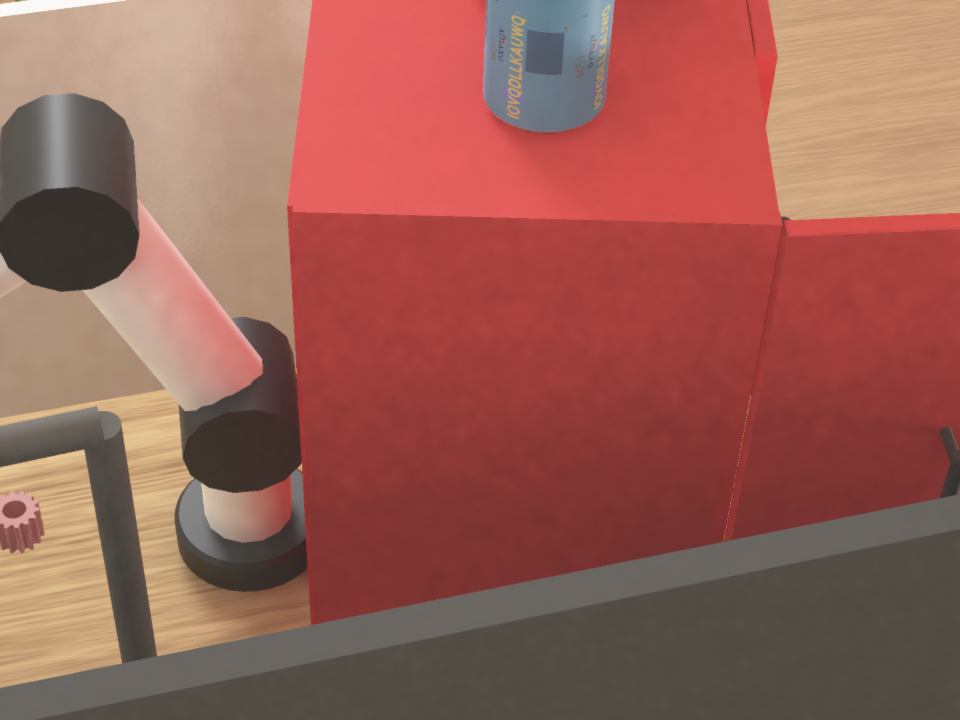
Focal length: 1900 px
(1) Report the depth value at pixel (63,293).
Solution: approximately 6.6ft
(2) Report the depth value at the gear @ (20,522).
Solution: approximately 3.7ft
(3) Report the depth value at pixel (297,511).
Solution: approximately 5.0ft
(4) Report the depth value at pixel (746,394).
Solution: approximately 3.9ft
(5) Report the depth value at pixel (321,604).
Solution: approximately 4.4ft
(6) Report the depth value at pixel (375,293).
Solution: approximately 3.7ft
(7) So how far is pixel (350,578) from the gear @ (20,522)?
Solution: approximately 0.9ft
(8) What's the depth of pixel (350,578) in this frame?
Solution: approximately 4.3ft
